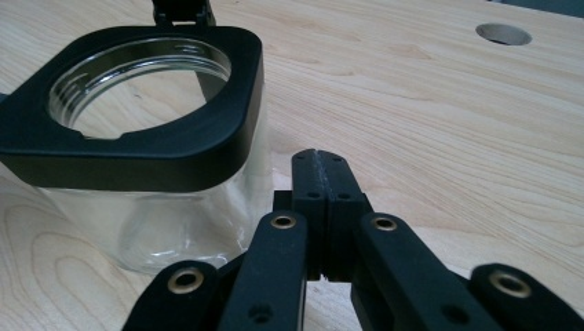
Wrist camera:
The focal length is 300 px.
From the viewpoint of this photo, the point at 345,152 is 18.4cm away.
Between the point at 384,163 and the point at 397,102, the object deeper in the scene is the point at 397,102.
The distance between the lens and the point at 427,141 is 19.0cm.
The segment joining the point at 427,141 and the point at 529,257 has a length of 8.1cm.
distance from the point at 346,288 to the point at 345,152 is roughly 8.2cm
